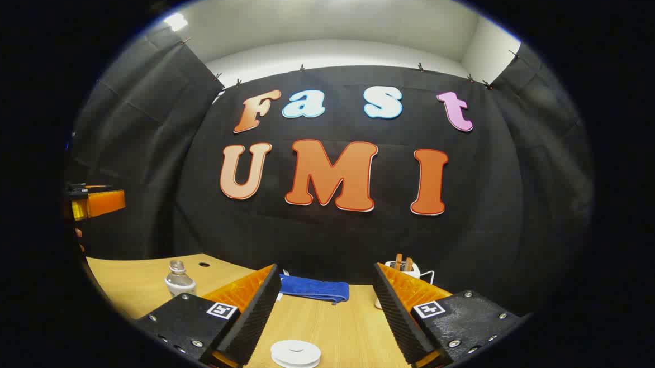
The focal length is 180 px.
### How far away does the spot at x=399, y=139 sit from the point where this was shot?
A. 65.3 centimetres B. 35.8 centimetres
A

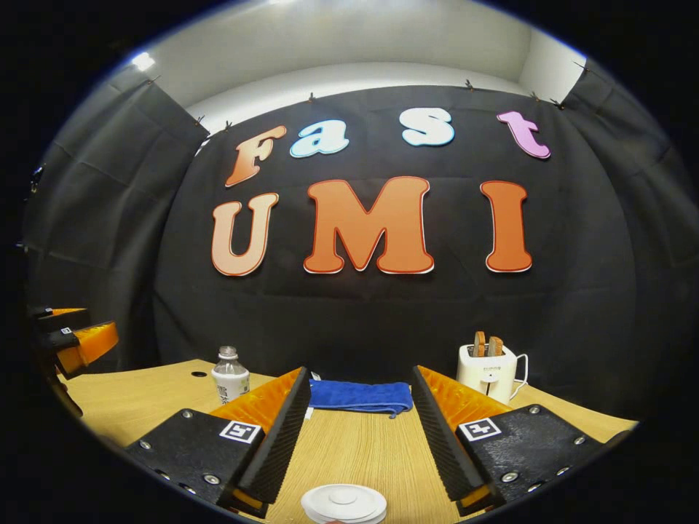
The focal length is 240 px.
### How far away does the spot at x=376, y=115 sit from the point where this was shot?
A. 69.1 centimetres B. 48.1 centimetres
A

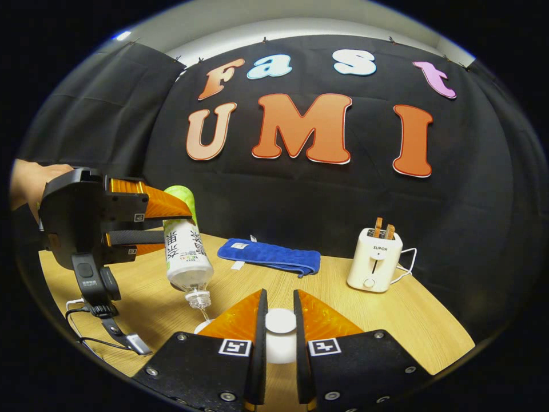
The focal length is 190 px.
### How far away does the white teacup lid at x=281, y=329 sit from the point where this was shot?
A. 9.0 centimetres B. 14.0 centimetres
A

